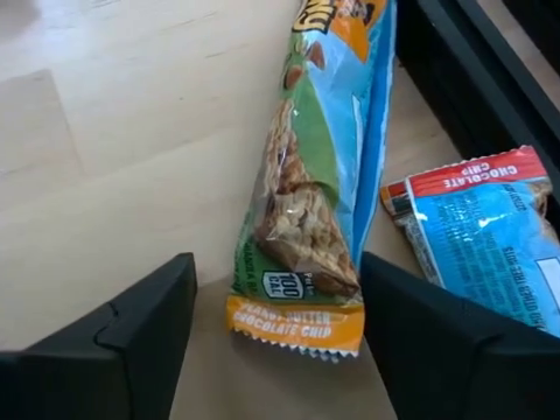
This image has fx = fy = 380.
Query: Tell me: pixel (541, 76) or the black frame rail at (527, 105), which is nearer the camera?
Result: The black frame rail at (527, 105) is in front.
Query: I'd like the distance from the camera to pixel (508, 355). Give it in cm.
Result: 6.0 cm.
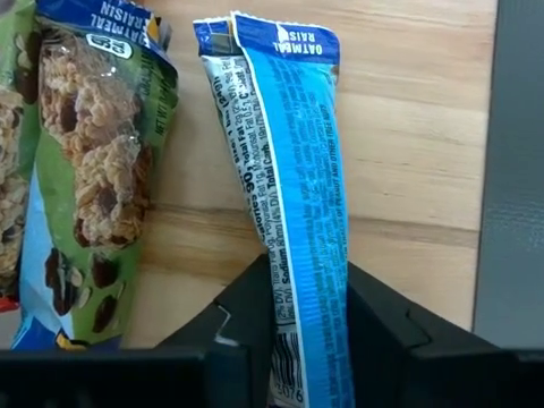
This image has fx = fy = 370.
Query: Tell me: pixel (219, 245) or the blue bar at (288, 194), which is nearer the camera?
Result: The blue bar at (288, 194) is in front.
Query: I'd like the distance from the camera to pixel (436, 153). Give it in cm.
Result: 11.6 cm.
